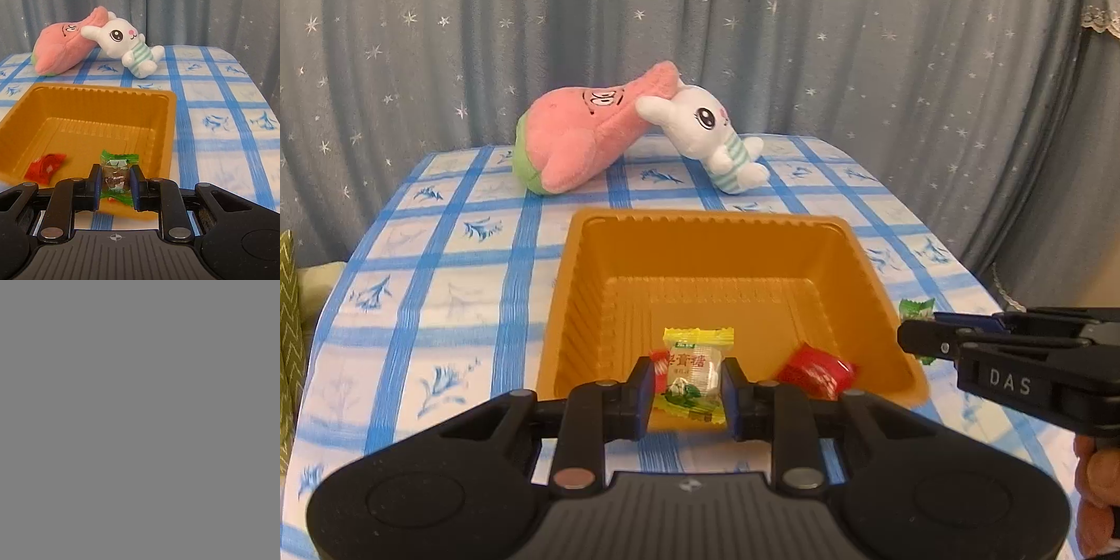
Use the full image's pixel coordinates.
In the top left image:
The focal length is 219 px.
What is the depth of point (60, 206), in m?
0.072
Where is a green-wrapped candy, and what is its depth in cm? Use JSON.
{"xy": [118, 173], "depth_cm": 12.9}
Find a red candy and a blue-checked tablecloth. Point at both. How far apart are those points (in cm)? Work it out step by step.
Red candy: pixel (44, 167), depth ≈ 30.2 cm
Blue-checked tablecloth: pixel (232, 120), depth ≈ 37.7 cm
Difference across the image ≈ 33.5 cm
Depth difference = 37.7 − 30.2 = 7.5 cm
Total distance = √(difference across the image² + depth difference²) = √(33.5² + 7.5²) = 34.3 cm
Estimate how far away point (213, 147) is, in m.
0.336
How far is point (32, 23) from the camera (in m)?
0.731
